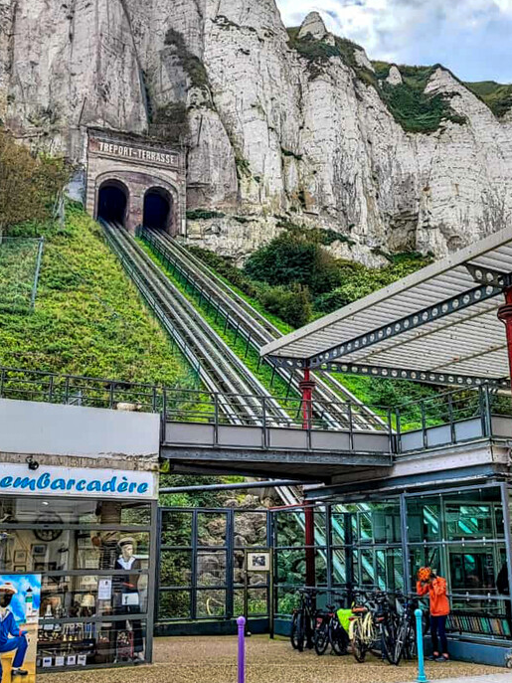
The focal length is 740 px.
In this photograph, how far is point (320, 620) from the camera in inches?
590

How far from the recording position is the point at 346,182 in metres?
72.0

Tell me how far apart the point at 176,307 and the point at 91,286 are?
16.2 feet

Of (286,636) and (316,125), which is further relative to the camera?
(316,125)

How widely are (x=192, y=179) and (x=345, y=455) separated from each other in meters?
49.7

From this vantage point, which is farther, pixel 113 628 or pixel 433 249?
pixel 433 249

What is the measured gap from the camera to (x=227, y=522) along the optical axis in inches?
692

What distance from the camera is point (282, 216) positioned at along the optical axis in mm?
66116

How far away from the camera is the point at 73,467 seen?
42.0 ft

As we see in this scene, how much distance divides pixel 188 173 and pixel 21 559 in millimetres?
53927

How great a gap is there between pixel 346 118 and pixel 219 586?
65210mm

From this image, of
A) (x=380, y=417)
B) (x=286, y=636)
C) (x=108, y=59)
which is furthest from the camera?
(x=108, y=59)

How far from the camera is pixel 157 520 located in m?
14.7

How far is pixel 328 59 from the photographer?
78581 mm

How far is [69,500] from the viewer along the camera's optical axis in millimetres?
12709

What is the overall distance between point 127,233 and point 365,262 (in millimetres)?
21709

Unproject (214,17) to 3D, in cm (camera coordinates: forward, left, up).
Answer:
(7451, 421, 3278)

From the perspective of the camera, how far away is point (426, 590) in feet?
44.0

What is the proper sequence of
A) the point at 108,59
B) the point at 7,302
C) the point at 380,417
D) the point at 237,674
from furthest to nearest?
the point at 108,59 > the point at 7,302 > the point at 380,417 > the point at 237,674

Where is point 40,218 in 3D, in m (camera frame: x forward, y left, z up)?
(48.82, 13.92, 8.00)

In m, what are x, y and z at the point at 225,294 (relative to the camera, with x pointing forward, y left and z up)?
(46.56, 1.90, 2.93)

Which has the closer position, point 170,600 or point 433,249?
point 170,600

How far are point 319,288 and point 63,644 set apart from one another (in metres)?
43.7
